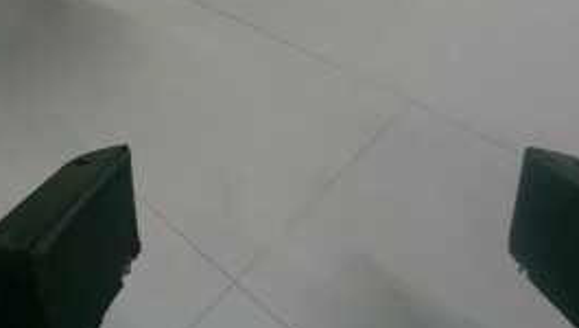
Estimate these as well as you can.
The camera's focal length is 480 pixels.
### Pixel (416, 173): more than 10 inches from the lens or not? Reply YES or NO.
NO

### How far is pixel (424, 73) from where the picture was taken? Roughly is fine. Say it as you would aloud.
Seven inches

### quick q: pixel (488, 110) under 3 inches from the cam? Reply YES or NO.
NO

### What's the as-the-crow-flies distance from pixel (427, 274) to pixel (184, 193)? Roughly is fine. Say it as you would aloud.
Three inches

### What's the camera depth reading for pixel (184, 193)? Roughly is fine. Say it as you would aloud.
Six inches

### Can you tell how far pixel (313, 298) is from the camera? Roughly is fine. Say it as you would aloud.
Five inches

